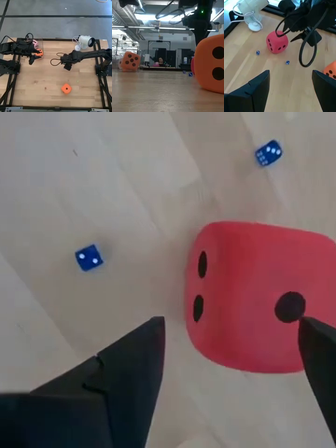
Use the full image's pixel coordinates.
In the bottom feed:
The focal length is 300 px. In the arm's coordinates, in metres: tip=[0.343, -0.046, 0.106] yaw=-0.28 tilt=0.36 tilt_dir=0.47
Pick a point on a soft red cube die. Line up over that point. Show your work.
Soft red cube die: pixel (266, 295)
Spot straight below the gripper: (184, 289)
Offset right in the picture ~ 0.032 m
Offset up in the picture ~ 0.005 m
Picture right, in the arm's axes = (cos(yaw), sin(yaw)) = (cos(-0.28), sin(-0.28)) = (0.961, -0.276)
Picture up, in the arm's axes = (-sin(yaw), cos(yaw)) = (0.276, 0.961)
Move = offset right * picture right + offset up * picture up = 0.032 * (0.961, -0.276) + 0.005 * (0.276, 0.961) = (0.032, -0.004) m
Goal = tip + move = (0.343, -0.046) + (0.032, -0.004) = (0.375, -0.050) m
Distance to move = sqrt(0.032**2 + (-0.004)**2) = 0.032 m
Lined up before moving (within 0.02 m)? 0.032 >= 0.02, so no
